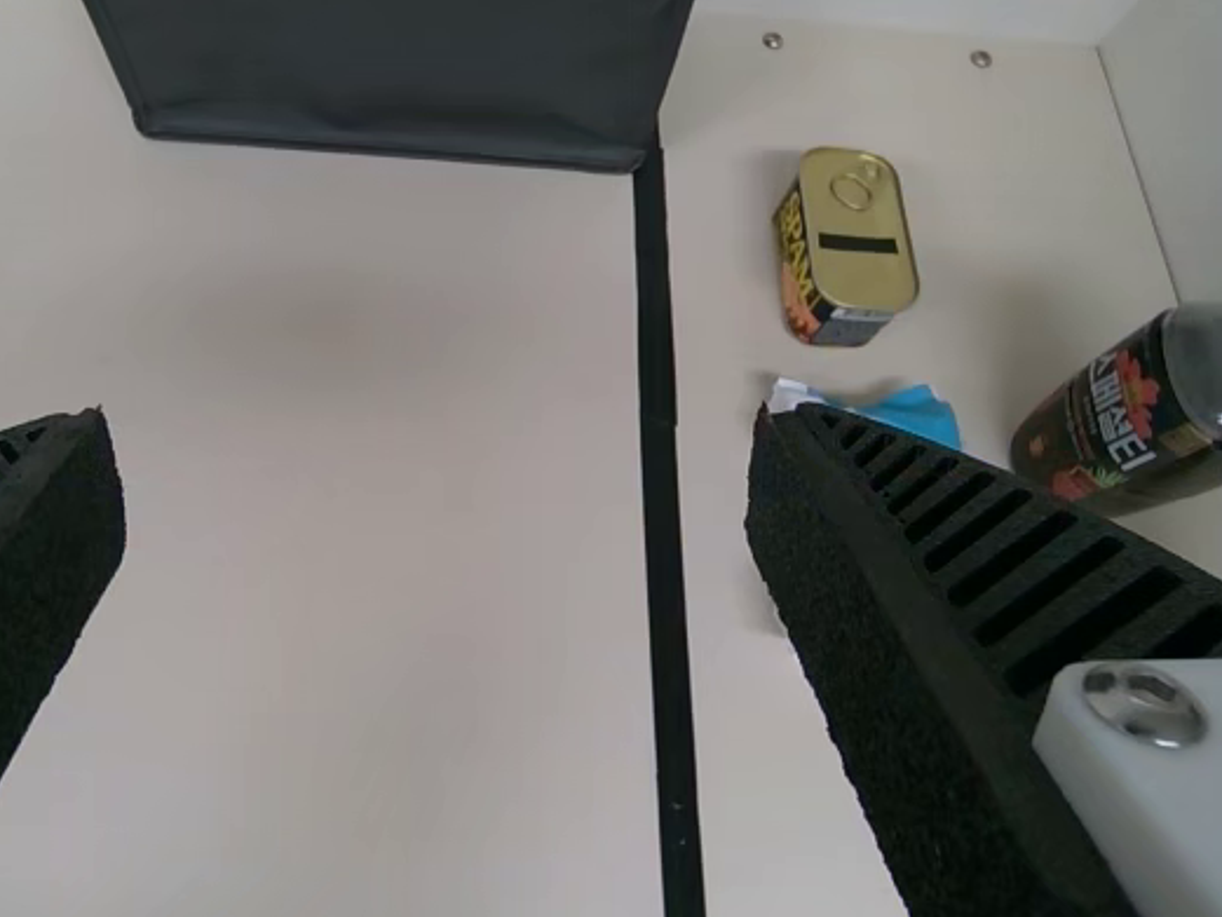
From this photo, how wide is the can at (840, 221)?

roughly 6.4 cm

